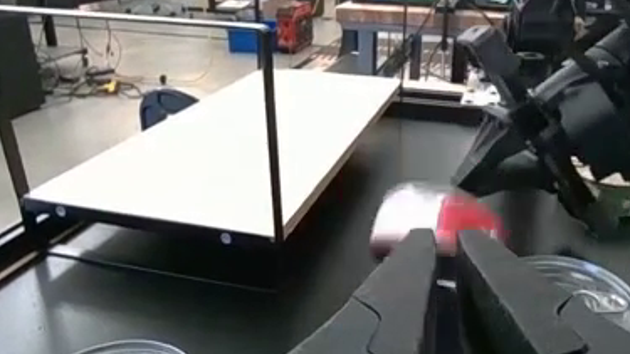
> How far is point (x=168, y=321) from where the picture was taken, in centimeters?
Looks like 35.9 cm.
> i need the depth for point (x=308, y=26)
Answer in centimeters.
Depth: 385.2 cm.
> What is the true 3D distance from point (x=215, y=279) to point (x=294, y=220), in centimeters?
Roughly 6.9 cm.
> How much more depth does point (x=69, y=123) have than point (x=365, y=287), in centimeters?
Point (x=69, y=123) is 313.3 cm farther back.
